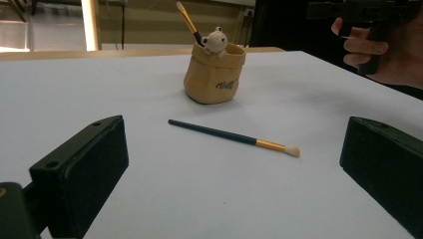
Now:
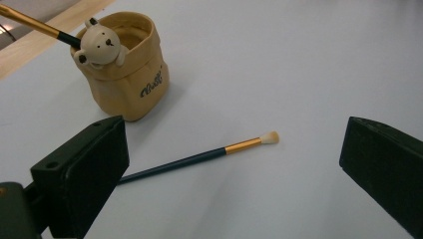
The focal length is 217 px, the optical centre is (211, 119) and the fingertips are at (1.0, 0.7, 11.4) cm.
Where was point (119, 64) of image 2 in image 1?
[219, 56]
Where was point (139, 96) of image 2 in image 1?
[215, 85]
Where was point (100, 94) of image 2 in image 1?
[193, 73]
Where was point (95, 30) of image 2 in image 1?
[219, 32]
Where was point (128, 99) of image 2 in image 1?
[208, 82]
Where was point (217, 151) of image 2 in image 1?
[250, 139]
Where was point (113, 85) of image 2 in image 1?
[206, 68]
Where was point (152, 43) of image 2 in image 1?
[240, 59]
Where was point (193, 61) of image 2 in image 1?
[254, 96]
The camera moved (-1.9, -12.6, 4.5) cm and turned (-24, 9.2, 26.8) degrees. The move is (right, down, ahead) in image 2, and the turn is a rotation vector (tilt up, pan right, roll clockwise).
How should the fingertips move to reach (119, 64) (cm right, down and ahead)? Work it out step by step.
Match in image 1: (219, 56)
Lens distortion: small
Without the rotation = (219, 56) rotated by (24, -9.2, -26.8) degrees = (120, -49)
Shift in y = -49 − 64 = -113 px
Pixels from centre = -49 − 119 = -168 px
Depth = (focal length × move down − pixels from centre × move ahead) ÷ shift = (217 × (-12.6) − (-168) × 4.5) ÷ (-113) = (-2734.2 − (-756)) ÷ (-113) = -1978.2 ÷ (-113) = 17.5 cm
Right of the camera = (x − centre x) × depth ÷ focal length = (119 − 211) × 17.5 ÷ 217 = -7.4 cm
Down from the camera = (y − centre y) × depth ÷ focal length = (64 − 119) × 17.5 ÷ 217 = -4.4 cm
From the fingertips = (right, down, depth) − fingertips = (-7.4, -4.4, 17.5) − (1.0, 0.7, 11.4) = (-8.4, -5.1, 6.1) cm
Is that point where the fingertips would close? no
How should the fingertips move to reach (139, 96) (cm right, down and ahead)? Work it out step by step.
Match in image 1: (215, 85)
Lens distortion: small
Without the rotation = (215, 85) rotated by (24, -9.2, -26.8) degrees = (136, -8)
Shift in y = -8 − 96 = -104 px
Pixels from centre = -8 − 119 = -127 px
Depth = (focal length × move down − pixels from centre × move ahead) ÷ shift = (217 × (-12.6) − (-127) × 4.5) ÷ (-104) = (-2734.2 − (-571.5)) ÷ (-104) = -2162.7 ÷ (-104) = 20.8 cm
Right of the camera = (x − centre x) × depth ÷ focal length = (139 − 211) × 20.8 ÷ 217 = -6.9 cm
Down from the camera = (y − centre y) × depth ÷ focal length = (96 − 119) × 20.8 ÷ 217 = -2.2 cm
From the fingertips = (right, down, depth) − fingertips = (-6.9, -2.2, 20.8) − (1.0, 0.7, 11.4) = (-7.9, -2.9, 9.4) cm
Is that point where the fingertips would close? no
